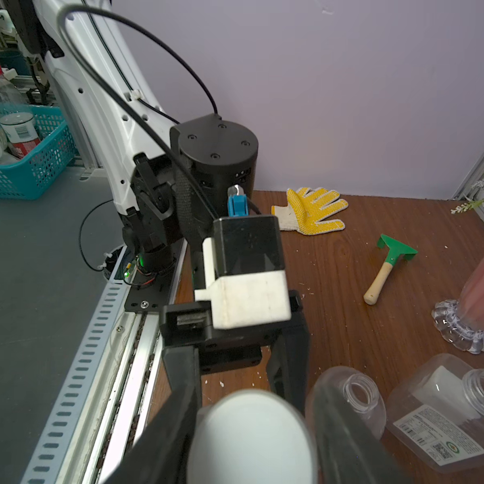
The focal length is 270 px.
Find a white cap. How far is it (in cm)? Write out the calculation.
Pixel: (253, 444)
Edges: (194, 436), (310, 436)
Size in the image = 310 - 194 = 116 px
Actual size ≈ 3.2 cm
Depth = focal length · actual size / size in the image = 270 · 3.2 / 116 = 7.4 cm
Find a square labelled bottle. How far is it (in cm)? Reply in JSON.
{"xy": [454, 410], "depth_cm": 27.3}
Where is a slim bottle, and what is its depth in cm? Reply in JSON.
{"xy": [13, 113], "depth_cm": 62.4}
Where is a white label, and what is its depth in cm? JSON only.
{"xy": [433, 432], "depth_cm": 30.9}
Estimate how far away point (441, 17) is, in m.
0.49
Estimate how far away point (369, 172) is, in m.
0.70
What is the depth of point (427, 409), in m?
0.30
